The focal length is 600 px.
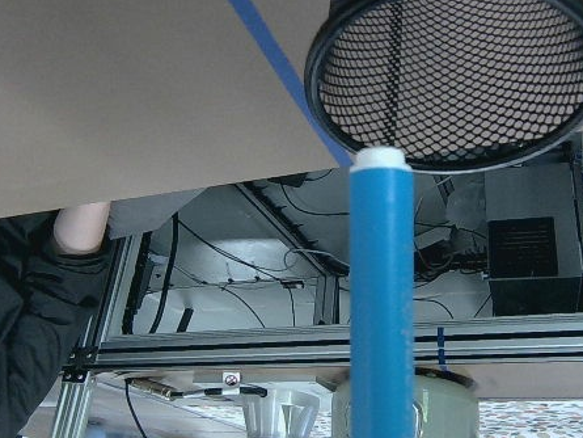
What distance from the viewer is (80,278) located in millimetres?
903

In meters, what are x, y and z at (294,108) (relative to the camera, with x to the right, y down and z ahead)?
(0.002, -0.069, 0.381)

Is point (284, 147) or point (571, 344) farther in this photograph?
point (571, 344)

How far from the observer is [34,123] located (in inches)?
16.94

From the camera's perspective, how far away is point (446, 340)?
0.77 metres

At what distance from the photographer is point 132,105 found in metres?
0.40

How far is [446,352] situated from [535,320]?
0.12 m

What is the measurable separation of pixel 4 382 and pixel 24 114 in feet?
1.95

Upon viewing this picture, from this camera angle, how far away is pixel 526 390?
0.82 m

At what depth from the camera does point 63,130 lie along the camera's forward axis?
433 mm

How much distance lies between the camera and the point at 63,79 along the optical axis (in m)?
0.38

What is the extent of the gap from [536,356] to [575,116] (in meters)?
0.62

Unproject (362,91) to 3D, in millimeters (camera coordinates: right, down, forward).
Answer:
(25, -44, 211)

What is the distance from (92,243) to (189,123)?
21.19 inches

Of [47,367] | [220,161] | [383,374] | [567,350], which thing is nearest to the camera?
[383,374]

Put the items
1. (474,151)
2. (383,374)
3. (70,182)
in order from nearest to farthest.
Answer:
(383,374) < (474,151) < (70,182)

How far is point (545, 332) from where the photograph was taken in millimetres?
734

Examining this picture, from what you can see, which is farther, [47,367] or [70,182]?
[47,367]

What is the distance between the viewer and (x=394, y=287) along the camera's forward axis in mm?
110

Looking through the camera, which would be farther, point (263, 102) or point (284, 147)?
point (284, 147)

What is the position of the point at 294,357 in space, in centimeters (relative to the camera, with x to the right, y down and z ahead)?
(0.4, 19.4, 83.9)

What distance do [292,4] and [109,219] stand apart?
65.7 centimetres

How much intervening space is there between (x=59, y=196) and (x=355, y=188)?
1.533ft
